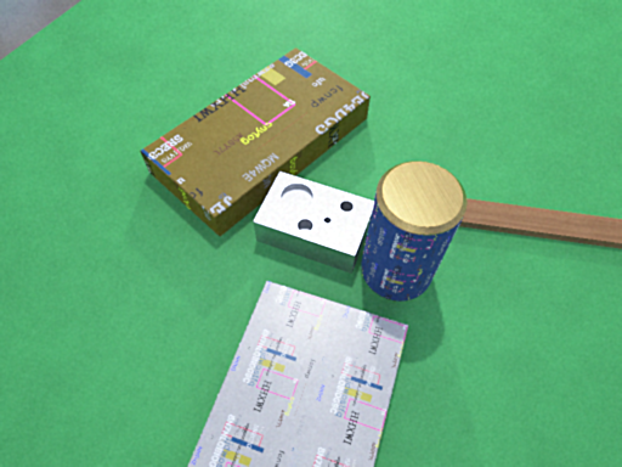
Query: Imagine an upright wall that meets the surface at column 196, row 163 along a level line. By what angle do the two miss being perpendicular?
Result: 0 deg
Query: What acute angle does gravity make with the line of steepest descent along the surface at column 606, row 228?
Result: 90 deg
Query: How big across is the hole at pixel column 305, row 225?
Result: 1.5 centimetres
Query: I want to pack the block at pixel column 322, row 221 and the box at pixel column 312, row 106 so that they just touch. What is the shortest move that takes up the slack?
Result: 0.4 centimetres
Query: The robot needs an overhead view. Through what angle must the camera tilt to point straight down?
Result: 32 deg
